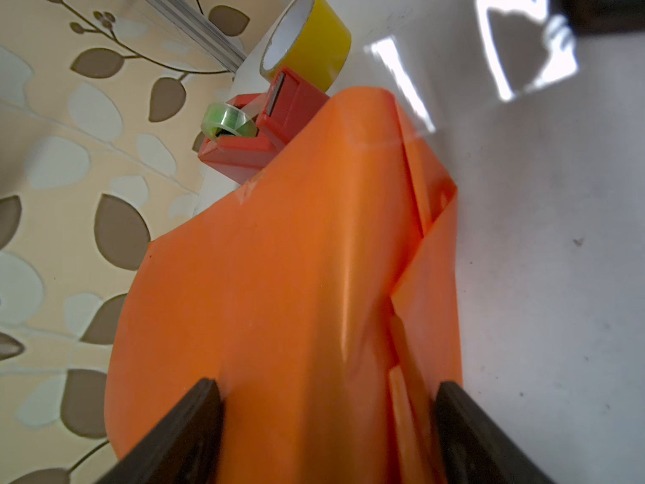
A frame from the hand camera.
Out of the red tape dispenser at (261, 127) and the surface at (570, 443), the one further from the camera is the red tape dispenser at (261, 127).
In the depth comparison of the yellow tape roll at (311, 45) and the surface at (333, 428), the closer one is the surface at (333, 428).
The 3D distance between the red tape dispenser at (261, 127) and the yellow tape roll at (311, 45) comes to 11.2 cm.
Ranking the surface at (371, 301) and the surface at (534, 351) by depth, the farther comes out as the surface at (534, 351).
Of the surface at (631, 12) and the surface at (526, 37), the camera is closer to the surface at (631, 12).
